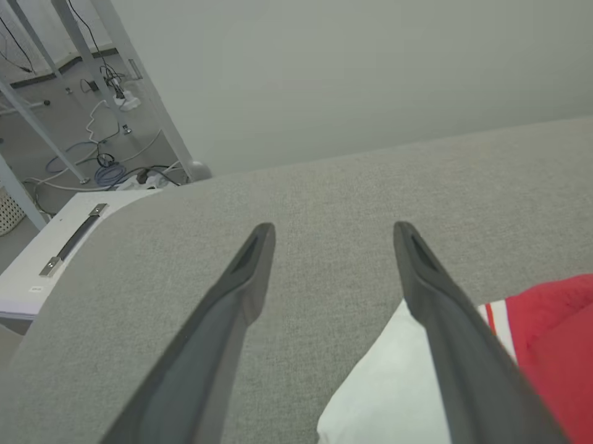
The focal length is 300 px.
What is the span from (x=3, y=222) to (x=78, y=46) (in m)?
0.700

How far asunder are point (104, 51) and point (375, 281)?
290.3 cm

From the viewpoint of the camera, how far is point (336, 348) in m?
0.206

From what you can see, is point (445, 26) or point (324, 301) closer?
point (324, 301)

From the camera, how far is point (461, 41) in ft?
1.546

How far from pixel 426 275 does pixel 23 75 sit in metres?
2.953

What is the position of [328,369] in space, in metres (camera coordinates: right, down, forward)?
(0.021, 0.097, 0.199)

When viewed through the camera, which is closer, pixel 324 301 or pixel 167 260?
pixel 324 301

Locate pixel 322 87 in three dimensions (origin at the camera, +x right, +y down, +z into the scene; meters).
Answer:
(0.048, -0.245, 0.535)

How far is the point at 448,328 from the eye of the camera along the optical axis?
0.218 ft

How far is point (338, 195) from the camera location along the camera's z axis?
312 millimetres

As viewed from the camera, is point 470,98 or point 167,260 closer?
point 167,260

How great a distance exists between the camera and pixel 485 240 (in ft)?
0.771

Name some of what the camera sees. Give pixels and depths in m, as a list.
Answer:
- sleeve (383, 389): 0.183 m

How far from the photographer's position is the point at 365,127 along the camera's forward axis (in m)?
0.594

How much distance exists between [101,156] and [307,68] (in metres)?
1.140

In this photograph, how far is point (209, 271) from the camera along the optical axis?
27.9 cm

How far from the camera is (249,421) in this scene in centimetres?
19.1
